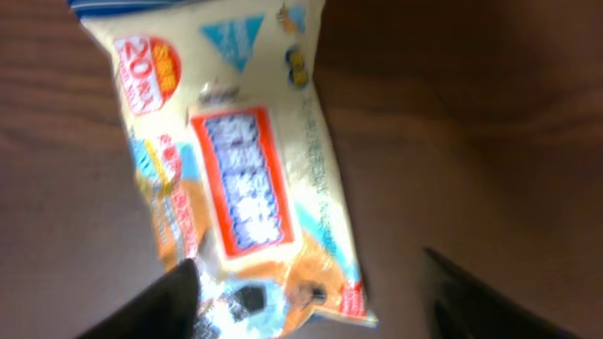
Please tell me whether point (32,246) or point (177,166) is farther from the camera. Point (32,246).
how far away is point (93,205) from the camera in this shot 191 millimetres.
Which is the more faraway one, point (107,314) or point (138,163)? Point (107,314).
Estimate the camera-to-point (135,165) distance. 192 millimetres.
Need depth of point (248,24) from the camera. 151 millimetres.
